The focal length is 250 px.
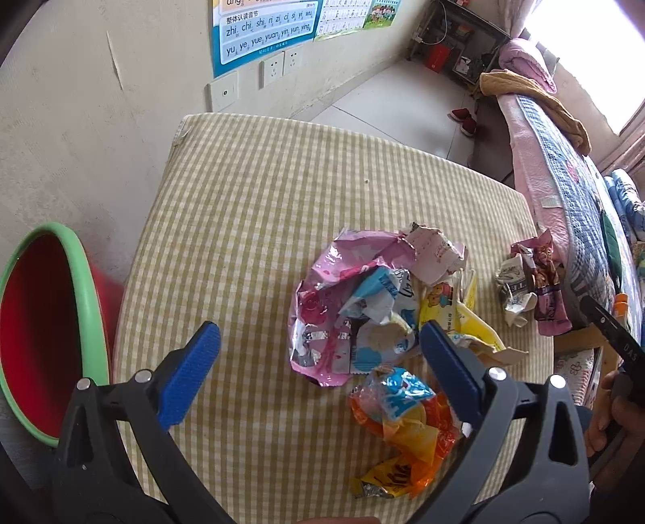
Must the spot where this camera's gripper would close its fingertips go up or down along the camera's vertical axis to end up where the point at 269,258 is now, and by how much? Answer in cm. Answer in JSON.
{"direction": "up", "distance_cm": 3.0}

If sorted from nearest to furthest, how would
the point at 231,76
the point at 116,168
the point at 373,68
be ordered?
the point at 116,168 → the point at 231,76 → the point at 373,68

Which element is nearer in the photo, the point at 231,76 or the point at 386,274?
the point at 386,274

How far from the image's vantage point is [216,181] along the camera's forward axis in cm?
22.8

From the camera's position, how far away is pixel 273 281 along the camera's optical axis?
202mm

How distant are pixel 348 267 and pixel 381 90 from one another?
4.569ft

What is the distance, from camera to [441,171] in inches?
11.70

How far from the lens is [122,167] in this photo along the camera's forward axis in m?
0.32

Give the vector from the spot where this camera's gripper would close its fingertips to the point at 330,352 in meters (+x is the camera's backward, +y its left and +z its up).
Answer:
(-0.041, -0.007, -0.038)

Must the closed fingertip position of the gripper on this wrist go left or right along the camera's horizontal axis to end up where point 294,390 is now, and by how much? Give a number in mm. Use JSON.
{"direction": "left", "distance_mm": 20}

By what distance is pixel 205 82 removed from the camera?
1.241ft

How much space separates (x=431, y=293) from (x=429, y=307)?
0.044ft

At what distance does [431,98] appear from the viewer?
1.28 m

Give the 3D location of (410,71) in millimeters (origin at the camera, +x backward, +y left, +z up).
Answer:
(-1408, -670, 1365)

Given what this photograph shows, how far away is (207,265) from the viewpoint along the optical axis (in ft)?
0.64

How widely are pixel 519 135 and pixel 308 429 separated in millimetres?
936

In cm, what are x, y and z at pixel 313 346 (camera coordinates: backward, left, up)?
(-16.3, 0.5, -6.5)

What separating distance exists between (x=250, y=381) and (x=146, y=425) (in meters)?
0.14

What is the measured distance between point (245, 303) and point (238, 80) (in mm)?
534

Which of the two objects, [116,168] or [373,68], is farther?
[373,68]

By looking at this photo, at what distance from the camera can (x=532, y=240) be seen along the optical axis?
24.7cm

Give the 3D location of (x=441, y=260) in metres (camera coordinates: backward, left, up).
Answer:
(-0.201, -0.107, -0.007)

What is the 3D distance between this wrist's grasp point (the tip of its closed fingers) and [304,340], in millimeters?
35

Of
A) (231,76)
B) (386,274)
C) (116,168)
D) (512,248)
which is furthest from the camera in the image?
(231,76)

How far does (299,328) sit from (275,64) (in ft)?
2.20

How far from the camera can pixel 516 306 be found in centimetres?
20.2
